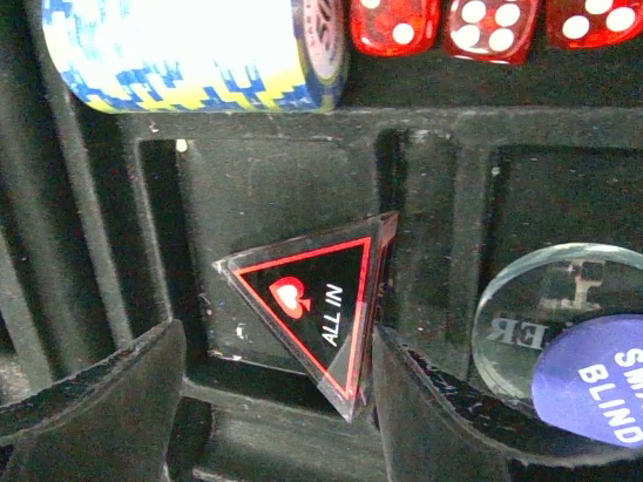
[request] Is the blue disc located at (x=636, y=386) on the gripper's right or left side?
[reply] Right
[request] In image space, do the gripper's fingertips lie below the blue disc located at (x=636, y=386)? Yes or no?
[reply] No
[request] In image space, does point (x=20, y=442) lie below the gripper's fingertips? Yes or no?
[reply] Yes
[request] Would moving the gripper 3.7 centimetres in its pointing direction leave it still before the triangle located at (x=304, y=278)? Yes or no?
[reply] No
